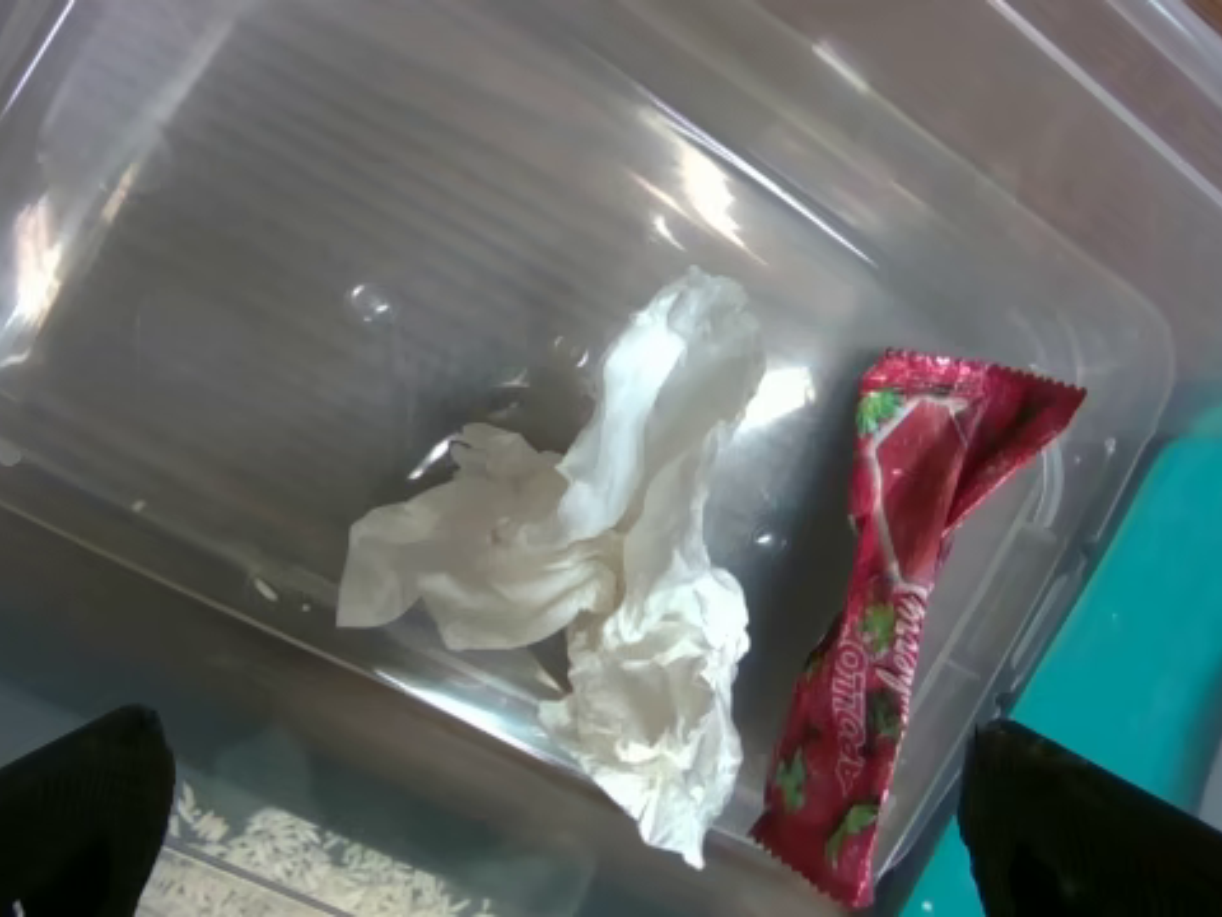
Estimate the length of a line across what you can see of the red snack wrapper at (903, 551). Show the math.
Physical span ≈ 13.7 cm
Opposite edges: (775, 854), (984, 362)
Span in pixels = √((984 − 775)² + (854 − 362)²) = 535 px
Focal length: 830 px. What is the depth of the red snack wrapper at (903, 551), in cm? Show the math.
Distance from the camera = focal length × physical span / span in pixels = 830 × 13.7 / 535 = 21.3 cm
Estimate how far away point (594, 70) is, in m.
0.211
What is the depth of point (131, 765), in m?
0.087
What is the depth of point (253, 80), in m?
0.195
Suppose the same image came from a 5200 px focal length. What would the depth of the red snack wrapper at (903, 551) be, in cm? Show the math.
Distance from the camera = focal length × physical span / span in pixels = 5200 × 13.7 / 535 = 133.2 cm
